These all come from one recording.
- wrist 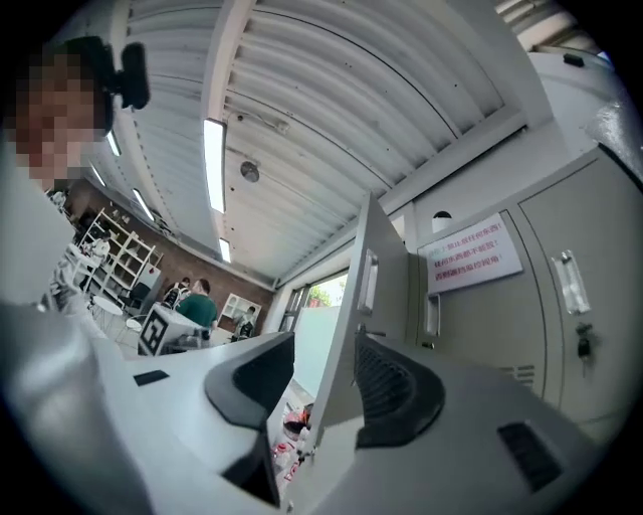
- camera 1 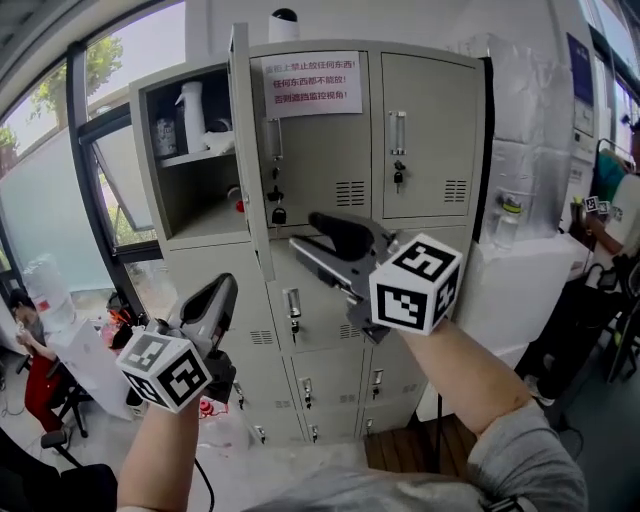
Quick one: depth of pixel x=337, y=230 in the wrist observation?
210 cm
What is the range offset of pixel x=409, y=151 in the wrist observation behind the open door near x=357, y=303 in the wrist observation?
79 cm
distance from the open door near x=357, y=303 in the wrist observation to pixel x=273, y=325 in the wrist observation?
406 cm
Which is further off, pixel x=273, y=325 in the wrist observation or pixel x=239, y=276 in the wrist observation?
pixel x=239, y=276 in the wrist observation
